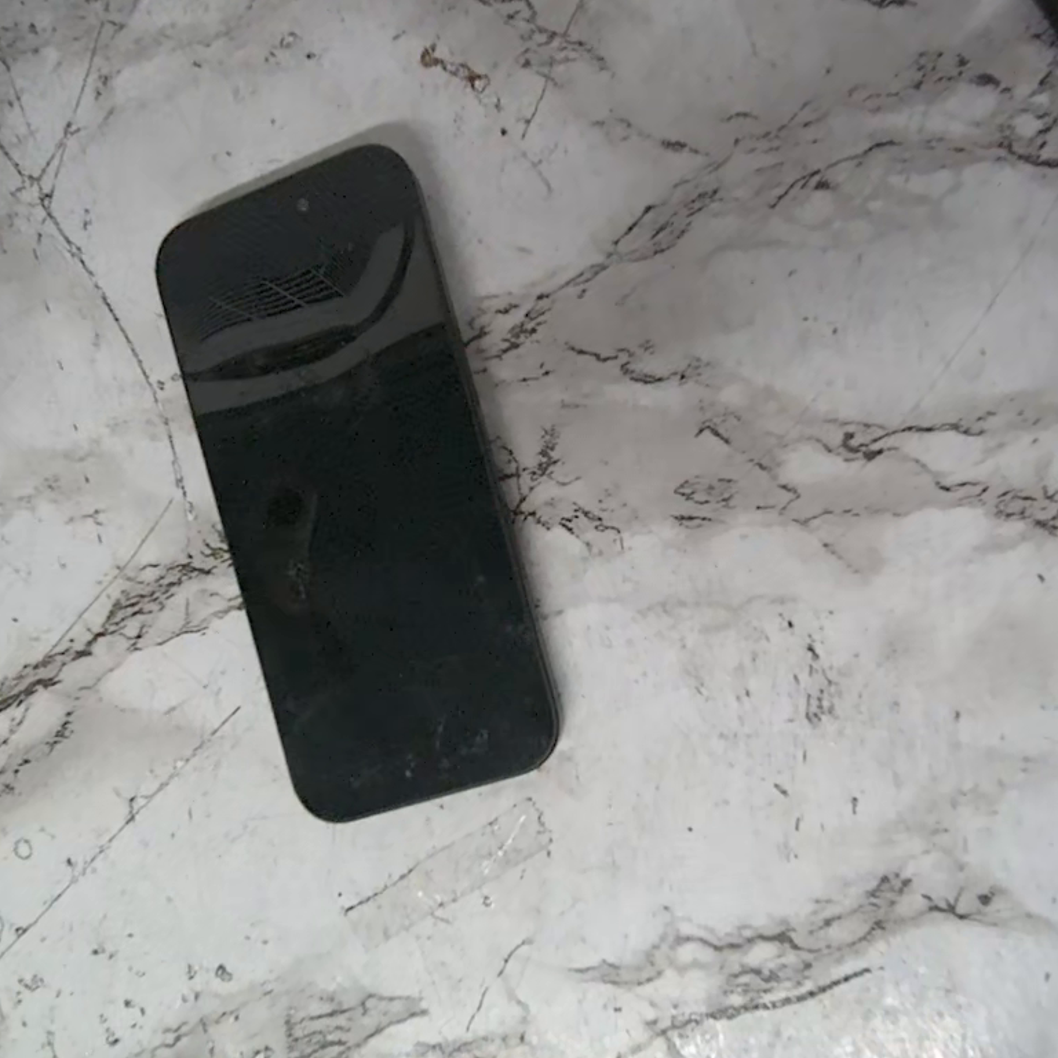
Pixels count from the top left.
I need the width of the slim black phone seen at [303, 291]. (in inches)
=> 2.7 inches
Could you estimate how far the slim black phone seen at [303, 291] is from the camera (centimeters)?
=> 22.5 centimeters
